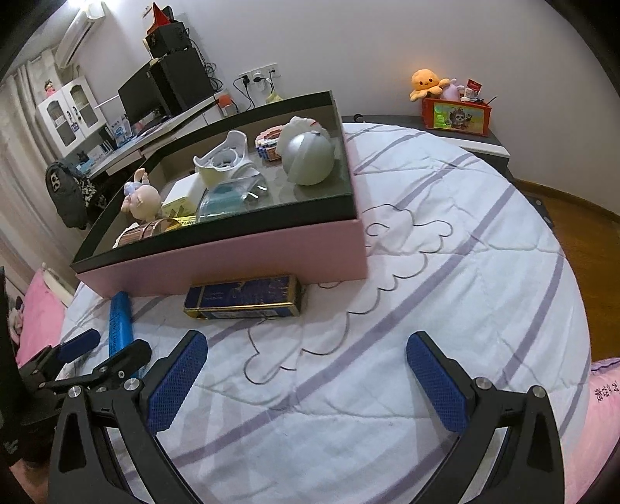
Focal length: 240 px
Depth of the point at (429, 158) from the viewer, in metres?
0.191m
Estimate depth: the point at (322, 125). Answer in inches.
10.4in
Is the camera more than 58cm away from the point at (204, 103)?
Yes
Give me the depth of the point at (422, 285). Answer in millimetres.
122mm
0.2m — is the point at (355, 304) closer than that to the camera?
Yes
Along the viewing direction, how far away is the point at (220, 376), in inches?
4.7in
